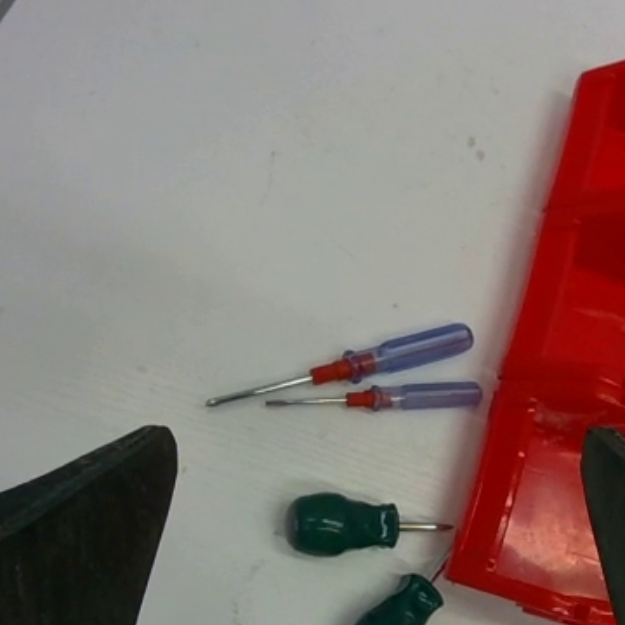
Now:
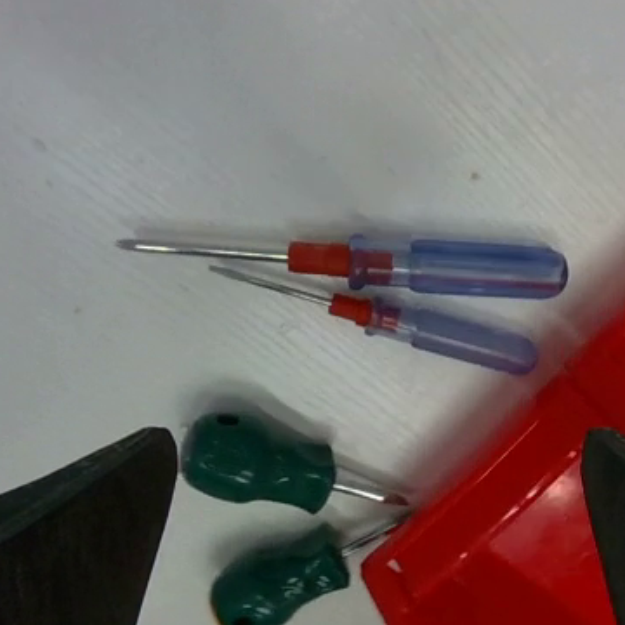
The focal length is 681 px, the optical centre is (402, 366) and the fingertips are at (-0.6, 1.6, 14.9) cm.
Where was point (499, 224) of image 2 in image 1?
[420, 325]
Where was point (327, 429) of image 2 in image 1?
[375, 496]
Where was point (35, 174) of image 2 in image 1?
[142, 387]
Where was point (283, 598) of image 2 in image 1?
out of view
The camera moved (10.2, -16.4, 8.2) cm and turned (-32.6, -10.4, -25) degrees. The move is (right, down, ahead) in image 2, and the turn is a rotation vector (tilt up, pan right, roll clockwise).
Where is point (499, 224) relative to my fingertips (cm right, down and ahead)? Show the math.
Same point in image 1: (420, 325)
Lens distortion: small
Without the rotation = (420, 325) rotated by (32.6, 10.4, 25) degrees = (683, -75)
Shift in y = -75 - 224 = -299 px
Pixels from centre = -75 - 366 = -441 px
Depth = (focal length × move down - pixels from centre × move ahead) / shift = (681 × (-16.4) - (-441) × 8.2) / (-299) = (-11168.4 - (-3616.2)) / (-299) = -7552.2 / (-299) = 25.3 cm
Right of the camera = (x - centre x) × depth / focal length = (499 - 402) × 25.3 / 681 = 3.6 cm
Down from the camera = (y - centre y) × depth / focal length = (224 - 366) × 25.3 / 681 = -5.3 cm
Offset = (right, down, depth) - fingertips = (3.6, -5.3, 25.3) - (-0.6, 1.6, 14.9) = (4.2, -6.9, 10.4) cm
If I closed now, would that point be between the fingertips? no
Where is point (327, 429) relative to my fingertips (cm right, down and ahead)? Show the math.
Same point in image 1: (375, 496)
Lens distortion: small
Without the rotation = (375, 496) rotated by (32.6, 10.4, 25) degrees = (534, 109)
Shift in y = 109 - 429 = -320 px
Pixels from centre = 109 - 366 = -257 px
Depth = (focal length × move down - pixels from centre × move ahead) / shift = (681 × (-16.4) - (-257) × 8.2) / (-320) = (-11168.4 - (-2107.4)) / (-320) = -9061 / (-320) = 28.3 cm
Right of the camera = (x - centre x) × depth / focal length = (327 - 402) × 28.3 / 681 = -3.1 cm
Down from the camera = (y - centre y) × depth / focal length = (429 - 366) × 28.3 / 681 = 2.6 cm
Offset = (right, down, depth) - fingertips = (-3.1, 2.6, 28.3) - (-0.6, 1.6, 14.9) = (-2.5, 1.0, 13.4) cm
If I closed now, would that point be between the fingertips? no
